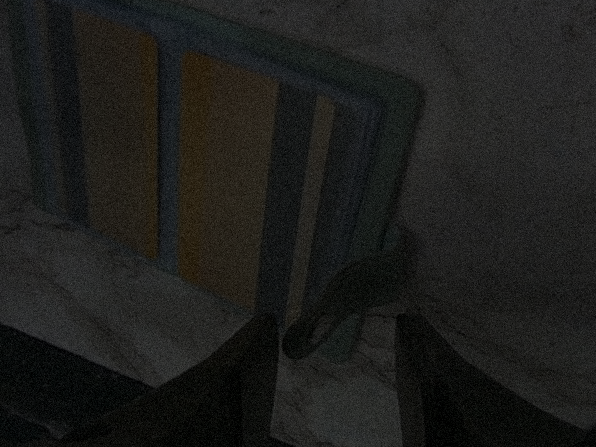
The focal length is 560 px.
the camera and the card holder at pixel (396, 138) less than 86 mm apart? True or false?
false

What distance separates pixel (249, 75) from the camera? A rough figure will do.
181 mm

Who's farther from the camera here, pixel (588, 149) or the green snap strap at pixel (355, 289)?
the green snap strap at pixel (355, 289)

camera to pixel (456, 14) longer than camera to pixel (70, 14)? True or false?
false

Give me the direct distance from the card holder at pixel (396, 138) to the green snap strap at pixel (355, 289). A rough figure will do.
46 mm

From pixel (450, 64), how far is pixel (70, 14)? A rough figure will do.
143 mm

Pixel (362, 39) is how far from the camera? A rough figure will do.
156 mm

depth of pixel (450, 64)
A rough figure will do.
146 mm

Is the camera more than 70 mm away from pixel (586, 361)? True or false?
true

